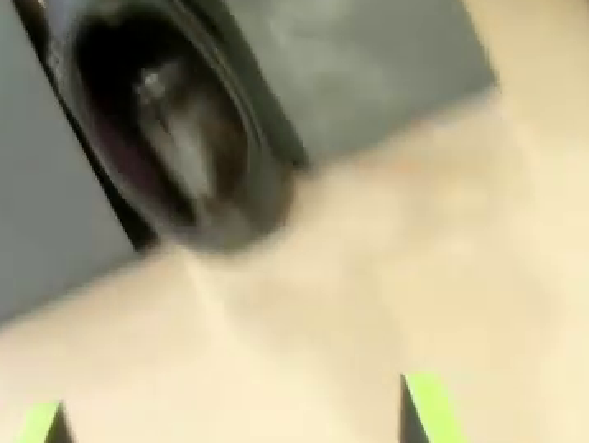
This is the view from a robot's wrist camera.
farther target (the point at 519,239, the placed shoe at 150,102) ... point at 519,239
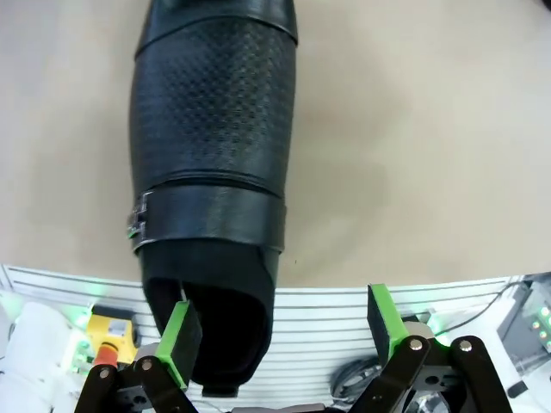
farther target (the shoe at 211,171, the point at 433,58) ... point at 433,58
